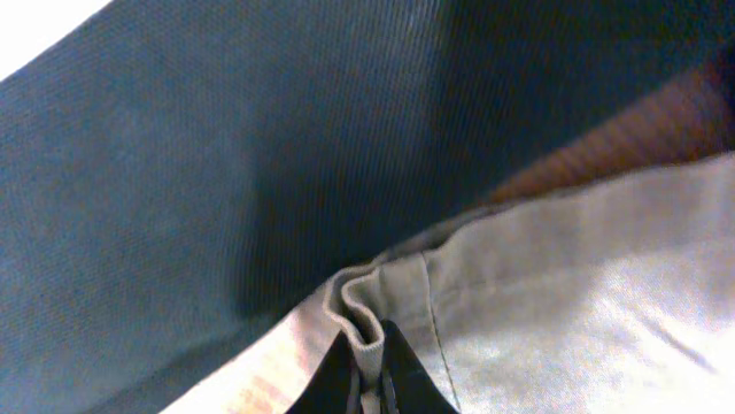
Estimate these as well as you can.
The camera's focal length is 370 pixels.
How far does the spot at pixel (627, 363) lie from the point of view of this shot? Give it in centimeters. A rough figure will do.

10 cm

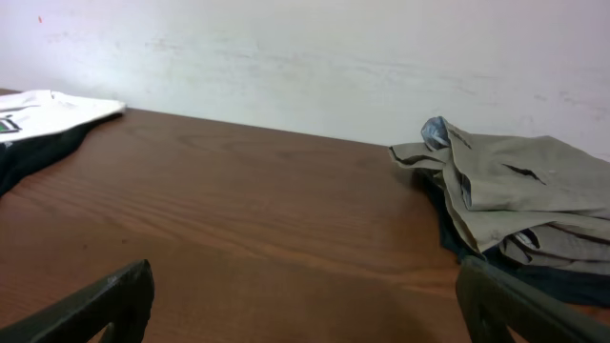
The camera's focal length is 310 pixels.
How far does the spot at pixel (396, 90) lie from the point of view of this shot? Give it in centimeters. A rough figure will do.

56 cm

